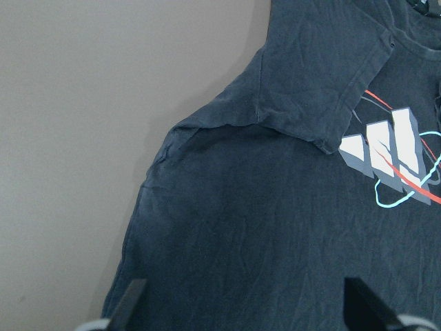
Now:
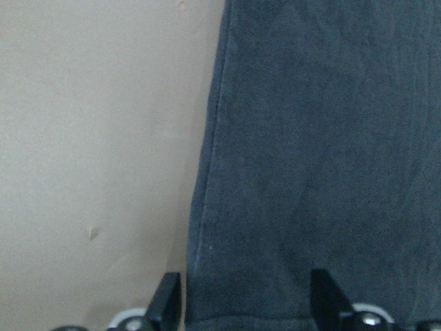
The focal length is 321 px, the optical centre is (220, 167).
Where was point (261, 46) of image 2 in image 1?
out of view
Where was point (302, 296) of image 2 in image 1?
out of view
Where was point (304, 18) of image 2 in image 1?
out of view
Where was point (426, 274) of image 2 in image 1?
out of view
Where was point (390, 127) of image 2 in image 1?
out of view
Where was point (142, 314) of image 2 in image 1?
on the gripper
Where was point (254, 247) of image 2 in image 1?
out of view
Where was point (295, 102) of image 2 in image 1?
out of view
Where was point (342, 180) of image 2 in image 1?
out of view
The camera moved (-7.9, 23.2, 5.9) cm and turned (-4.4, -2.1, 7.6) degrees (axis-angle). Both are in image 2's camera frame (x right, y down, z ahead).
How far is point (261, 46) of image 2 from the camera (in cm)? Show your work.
Same point in image 1: out of view, so can't triangulate
Depth by eye ≈ 18.9 cm
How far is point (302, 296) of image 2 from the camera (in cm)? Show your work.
Same point in image 1: out of view, so can't triangulate
Depth by eye ≈ 17.4 cm
